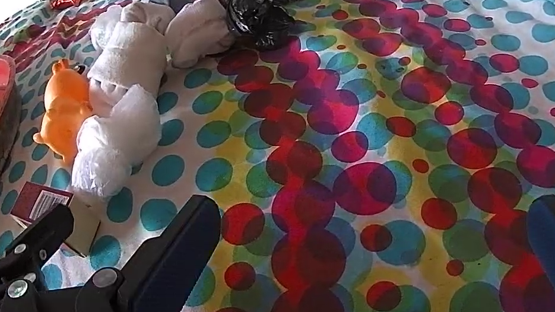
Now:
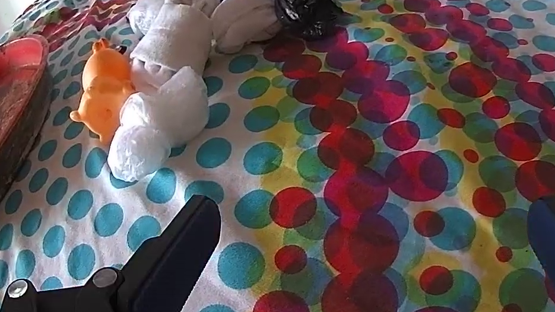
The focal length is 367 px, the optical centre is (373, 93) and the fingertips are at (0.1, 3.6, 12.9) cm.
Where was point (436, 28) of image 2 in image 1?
[390, 33]
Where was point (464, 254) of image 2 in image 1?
[413, 268]
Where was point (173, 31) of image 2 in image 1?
[126, 50]
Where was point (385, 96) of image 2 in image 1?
[335, 106]
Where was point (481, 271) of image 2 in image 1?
[431, 286]
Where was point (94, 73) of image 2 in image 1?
[54, 94]
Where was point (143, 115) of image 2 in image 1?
[100, 136]
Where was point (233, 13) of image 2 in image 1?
[186, 28]
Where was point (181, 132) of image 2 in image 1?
[136, 151]
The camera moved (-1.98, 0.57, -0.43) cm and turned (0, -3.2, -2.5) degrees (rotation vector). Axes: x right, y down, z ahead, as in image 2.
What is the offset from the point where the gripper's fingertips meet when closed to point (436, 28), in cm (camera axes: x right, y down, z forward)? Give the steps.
Match in image 1: (390, 33)
Lens distortion: small
With the camera's turn undone = (390, 33) rotated by (0, 3.2, 2.5) degrees = (413, 34)
Shift in x = 413 − 436 = -23 px
Pixels from centre = 413 − 373 = 40 px
Depth = (focal length × move right − pixels from centre × move ahead) ÷ shift = (367 × (-1.98) − 40 × (-0.43)) ÷ (-23) = (-726.66 − (-17.2)) ÷ (-23) = -709.46 ÷ (-23) = 30.8 cm
Right of the camera = (x − centre x) × depth ÷ focal length = (436 − 373) × 30.8 ÷ 367 = 5.3 cm
Down from the camera = (y − centre y) × depth ÷ focal length = (28 − 93) × 30.8 ÷ 367 = -5.5 cm
Offset = (right, down, depth) − fingertips = (5.3, -5.5, 30.8) − (0.1, 3.6, 12.9) = (5.2, -9.1, 17.9) cm
Would the fingertips close on that exact spot? no
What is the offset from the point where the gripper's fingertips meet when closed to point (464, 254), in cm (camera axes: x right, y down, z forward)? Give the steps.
Match in image 1: (413, 268)
Lens distortion: too large to triangulate
Estimated depth ≈ 15.9 cm
Right of the camera ≈ 4.3 cm
Down from the camera ≈ 7.7 cm
Offset = (right, down, depth) − fingertips = (4.3, 7.7, 15.9) − (0.1, 3.6, 12.9) = (4.2, 4.1, 3.0) cm
Would the fingertips close on that exact spot? no
